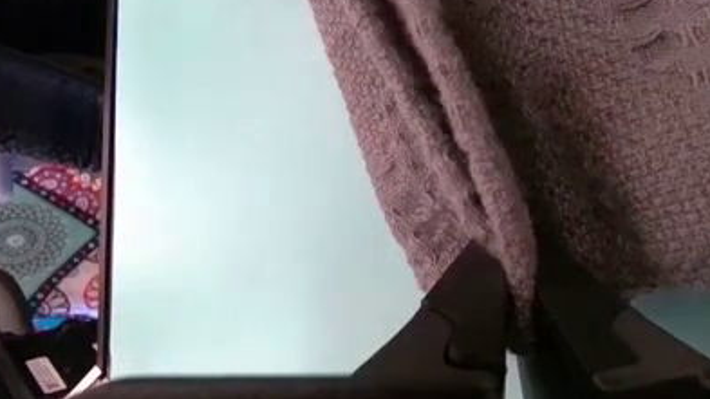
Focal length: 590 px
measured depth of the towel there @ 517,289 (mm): 84
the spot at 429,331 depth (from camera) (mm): 67
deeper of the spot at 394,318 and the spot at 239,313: spot at 239,313
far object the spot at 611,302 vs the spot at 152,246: spot at 152,246
